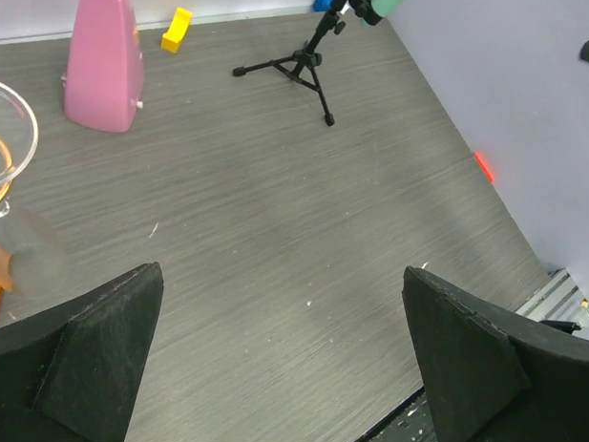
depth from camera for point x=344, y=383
0.579 m

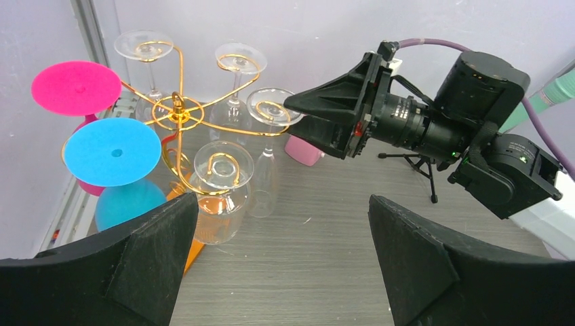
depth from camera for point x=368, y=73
0.321 m

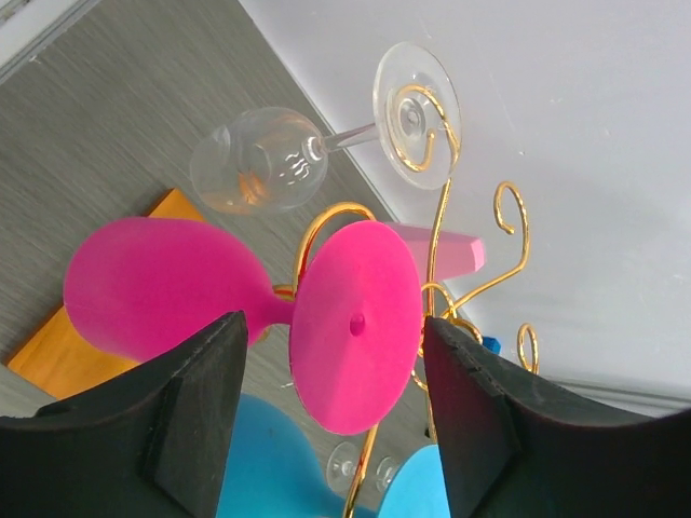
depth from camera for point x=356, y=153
0.718 m

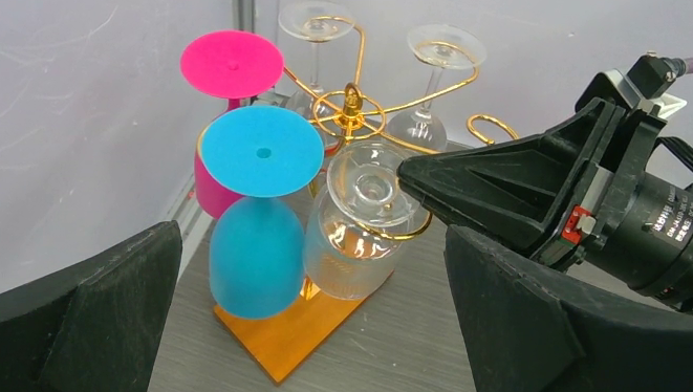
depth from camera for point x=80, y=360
0.085 m

